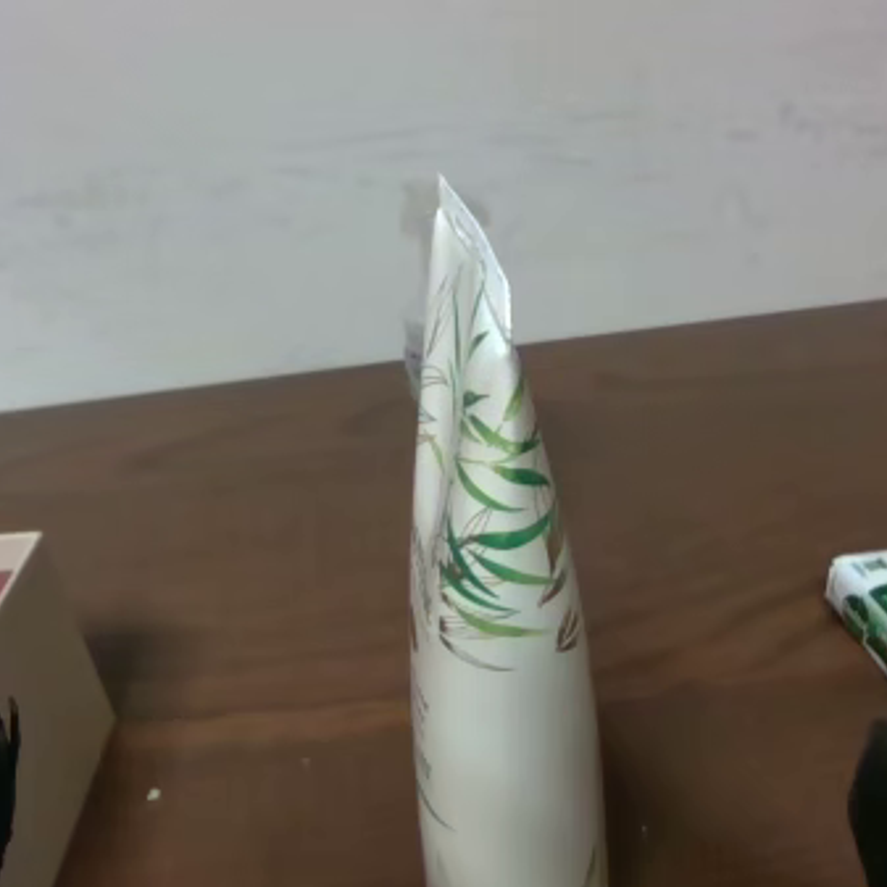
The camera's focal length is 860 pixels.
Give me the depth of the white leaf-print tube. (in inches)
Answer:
6.6 inches.
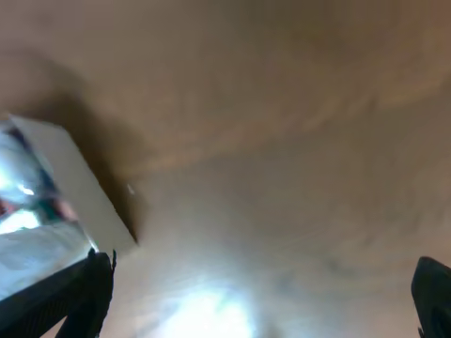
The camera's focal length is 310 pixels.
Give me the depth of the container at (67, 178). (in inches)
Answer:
13.4 inches.
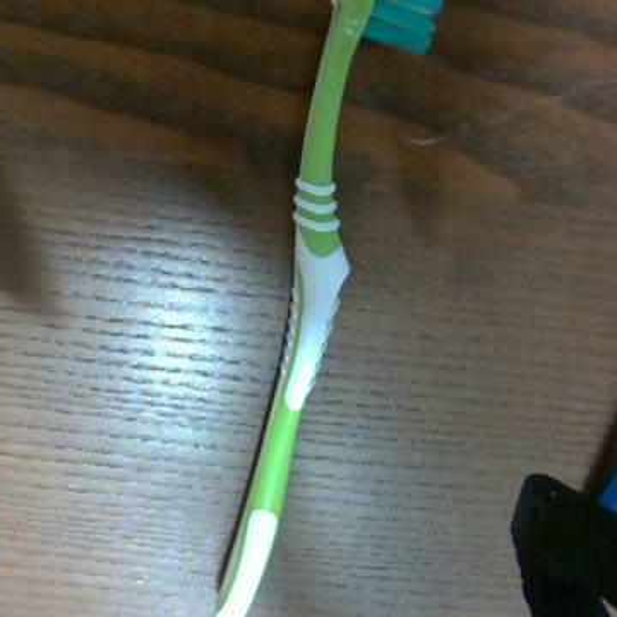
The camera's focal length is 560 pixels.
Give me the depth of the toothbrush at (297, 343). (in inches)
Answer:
4.8 inches.
